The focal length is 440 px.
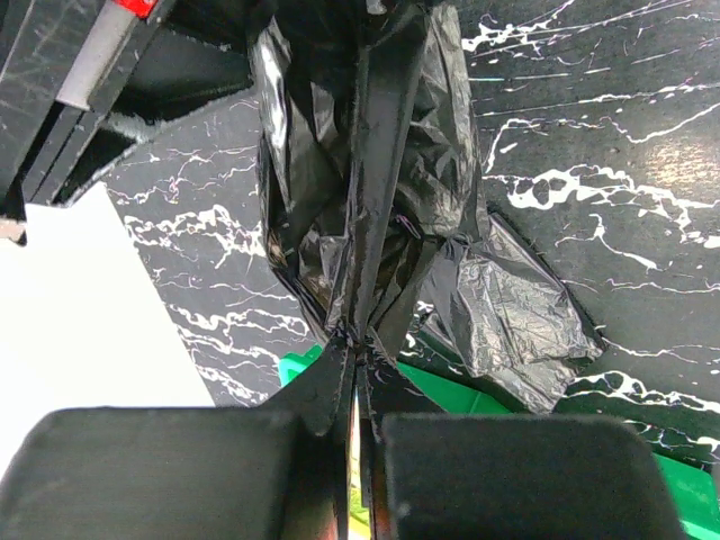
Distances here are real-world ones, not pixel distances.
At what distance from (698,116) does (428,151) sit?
0.535ft

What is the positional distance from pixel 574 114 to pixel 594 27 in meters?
0.044

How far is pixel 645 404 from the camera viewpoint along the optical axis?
31.9 centimetres

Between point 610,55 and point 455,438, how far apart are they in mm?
258

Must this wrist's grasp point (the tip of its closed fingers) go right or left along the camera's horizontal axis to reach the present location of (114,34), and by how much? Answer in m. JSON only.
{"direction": "left", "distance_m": 0.054}

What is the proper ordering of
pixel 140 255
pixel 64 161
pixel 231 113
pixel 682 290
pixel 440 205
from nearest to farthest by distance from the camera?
pixel 64 161 → pixel 440 205 → pixel 682 290 → pixel 231 113 → pixel 140 255

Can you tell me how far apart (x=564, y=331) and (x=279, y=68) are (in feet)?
0.844

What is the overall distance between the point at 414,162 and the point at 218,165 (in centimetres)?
30.9

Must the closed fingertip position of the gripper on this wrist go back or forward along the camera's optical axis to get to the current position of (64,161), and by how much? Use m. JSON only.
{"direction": "back", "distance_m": 0.019}

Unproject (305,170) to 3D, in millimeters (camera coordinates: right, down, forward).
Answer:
(-21, -38, 161)

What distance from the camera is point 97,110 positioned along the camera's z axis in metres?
0.116

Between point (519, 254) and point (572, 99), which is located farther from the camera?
point (519, 254)

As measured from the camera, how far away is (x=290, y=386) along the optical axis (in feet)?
0.290

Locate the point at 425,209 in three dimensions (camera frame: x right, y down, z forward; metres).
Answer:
(0.024, -0.025, 0.168)

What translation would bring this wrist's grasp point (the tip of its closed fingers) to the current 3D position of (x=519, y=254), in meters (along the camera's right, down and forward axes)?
(0.111, -0.033, 0.153)

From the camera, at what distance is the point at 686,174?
0.777ft

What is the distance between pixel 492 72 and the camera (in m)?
0.260

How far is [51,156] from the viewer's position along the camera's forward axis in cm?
12.7

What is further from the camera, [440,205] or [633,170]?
[633,170]

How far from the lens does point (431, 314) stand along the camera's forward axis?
1.167 feet

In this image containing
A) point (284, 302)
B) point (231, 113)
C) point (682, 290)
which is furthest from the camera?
point (284, 302)

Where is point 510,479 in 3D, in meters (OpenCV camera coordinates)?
(0.011, 0.016, 0.034)

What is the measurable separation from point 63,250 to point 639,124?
58.6cm

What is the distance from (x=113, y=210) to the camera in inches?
22.24

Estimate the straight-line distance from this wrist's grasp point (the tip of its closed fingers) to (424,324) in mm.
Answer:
216

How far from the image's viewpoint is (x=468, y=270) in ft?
1.044

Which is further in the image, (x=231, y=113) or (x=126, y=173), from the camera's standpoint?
(x=126, y=173)
